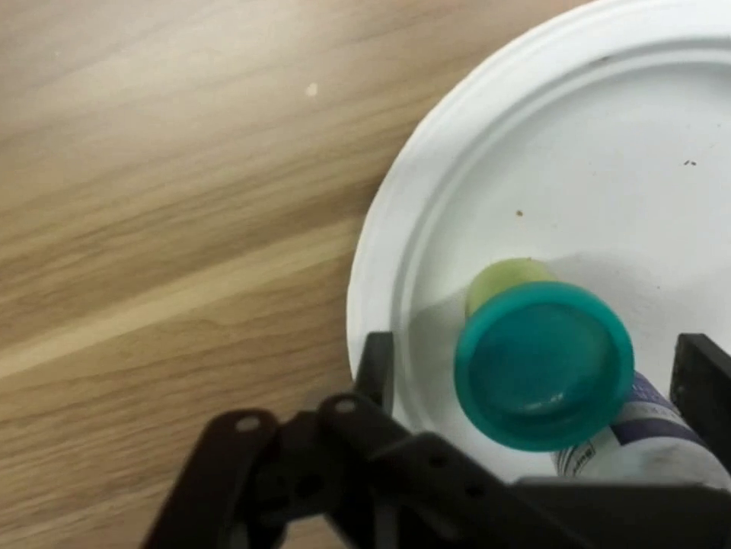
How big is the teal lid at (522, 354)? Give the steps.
Actual size ≈ 5.2 cm
Endpoints: (464, 319), (618, 413)
Size in pixels = √((618 - 464)² + (413 - 319)²) = 180 px
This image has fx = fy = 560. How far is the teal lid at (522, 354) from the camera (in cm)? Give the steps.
Distance from the camera = focal length · actual size / size in pixels = 560 · 5.2 / 180 = 16.2 cm
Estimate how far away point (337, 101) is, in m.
0.184
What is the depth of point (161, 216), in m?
0.194
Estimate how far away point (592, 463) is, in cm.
16.7
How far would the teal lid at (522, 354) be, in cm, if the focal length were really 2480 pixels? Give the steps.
Distance from the camera = focal length · actual size / size in pixels = 2480 · 5.2 / 180 = 71.6 cm
